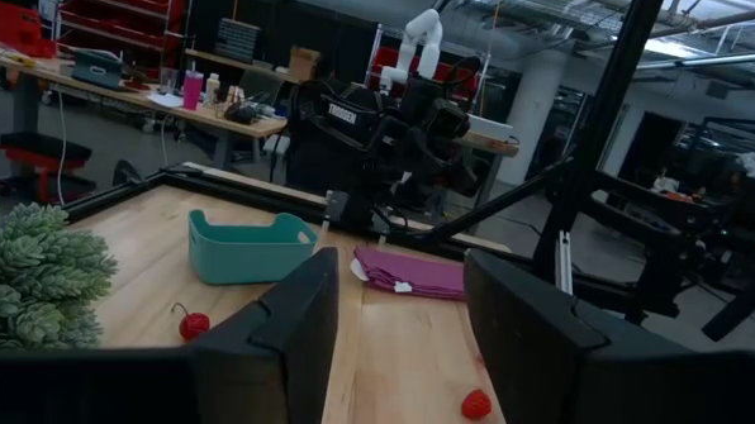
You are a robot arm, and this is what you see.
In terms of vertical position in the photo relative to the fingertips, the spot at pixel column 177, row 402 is further down.
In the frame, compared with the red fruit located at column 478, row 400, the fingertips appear higher.
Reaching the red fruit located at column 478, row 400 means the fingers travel 9.5 cm right, 24.9 cm down and 19.6 cm forward.
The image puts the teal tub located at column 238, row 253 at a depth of 45.4 cm.
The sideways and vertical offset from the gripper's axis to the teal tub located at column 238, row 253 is 15.0 cm left and 15.5 cm down.
